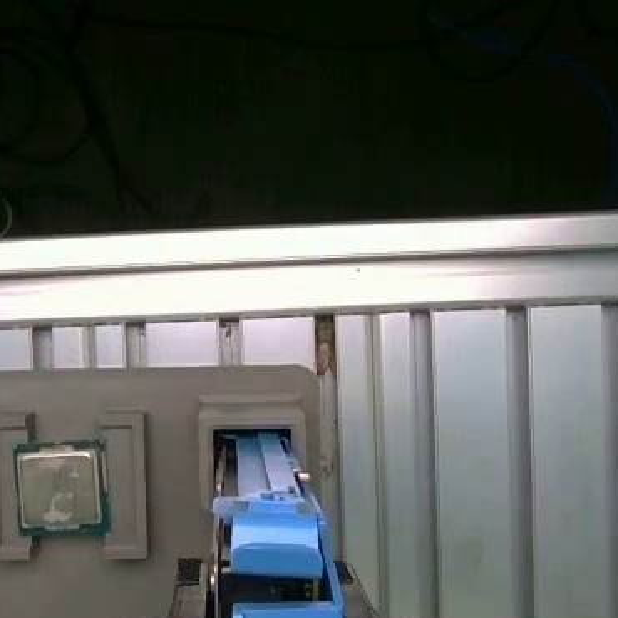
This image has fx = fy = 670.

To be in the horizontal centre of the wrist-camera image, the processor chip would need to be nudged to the right.
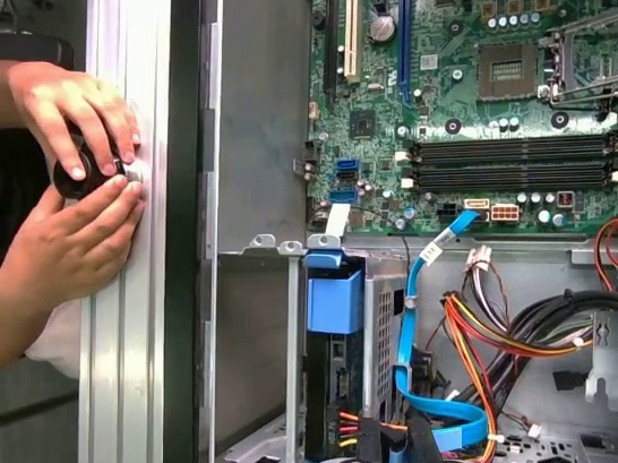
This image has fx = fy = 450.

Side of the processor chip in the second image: right.
